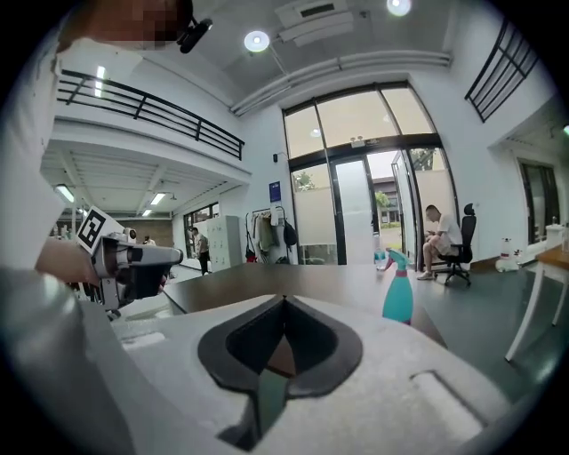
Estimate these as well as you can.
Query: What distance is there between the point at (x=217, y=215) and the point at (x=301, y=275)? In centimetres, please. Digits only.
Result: 426.6
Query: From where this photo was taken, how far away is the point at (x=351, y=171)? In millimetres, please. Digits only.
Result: 2464
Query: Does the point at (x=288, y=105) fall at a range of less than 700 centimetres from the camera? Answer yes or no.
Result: Yes.
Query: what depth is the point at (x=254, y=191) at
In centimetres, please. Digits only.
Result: 317.3
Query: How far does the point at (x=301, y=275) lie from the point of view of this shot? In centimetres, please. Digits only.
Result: 78.0
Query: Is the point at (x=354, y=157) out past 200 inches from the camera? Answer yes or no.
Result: No.
